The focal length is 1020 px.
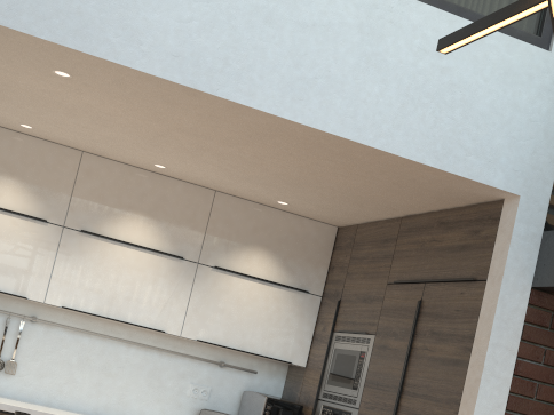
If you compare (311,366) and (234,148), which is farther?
(311,366)

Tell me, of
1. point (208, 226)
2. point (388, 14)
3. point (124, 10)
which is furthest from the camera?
point (208, 226)

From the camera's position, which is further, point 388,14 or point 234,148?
point 234,148

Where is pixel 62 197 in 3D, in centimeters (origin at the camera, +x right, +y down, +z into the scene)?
(-128, -6, 606)

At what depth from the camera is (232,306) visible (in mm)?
6369

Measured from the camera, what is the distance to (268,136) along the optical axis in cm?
473

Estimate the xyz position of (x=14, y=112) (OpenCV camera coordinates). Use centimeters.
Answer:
(-142, -51, 551)

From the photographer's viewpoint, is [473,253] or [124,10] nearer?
[124,10]

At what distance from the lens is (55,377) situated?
20.6ft

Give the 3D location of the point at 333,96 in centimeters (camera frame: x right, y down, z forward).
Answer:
(24, -48, 444)

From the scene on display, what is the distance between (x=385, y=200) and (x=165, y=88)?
166cm

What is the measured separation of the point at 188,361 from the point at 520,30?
120 inches

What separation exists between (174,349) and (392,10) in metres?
2.91

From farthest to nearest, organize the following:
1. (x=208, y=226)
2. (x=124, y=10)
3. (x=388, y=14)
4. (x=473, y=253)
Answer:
(x=208, y=226) → (x=473, y=253) → (x=388, y=14) → (x=124, y=10)

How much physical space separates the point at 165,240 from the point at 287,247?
0.81m

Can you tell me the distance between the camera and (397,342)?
5.43 m

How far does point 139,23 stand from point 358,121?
3.39 ft

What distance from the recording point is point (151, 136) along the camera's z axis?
17.4ft

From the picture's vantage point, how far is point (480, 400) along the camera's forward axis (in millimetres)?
4564

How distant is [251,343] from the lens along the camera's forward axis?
6393mm

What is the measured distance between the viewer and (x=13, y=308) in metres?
6.21

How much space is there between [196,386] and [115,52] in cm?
303

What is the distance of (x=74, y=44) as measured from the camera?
407 cm
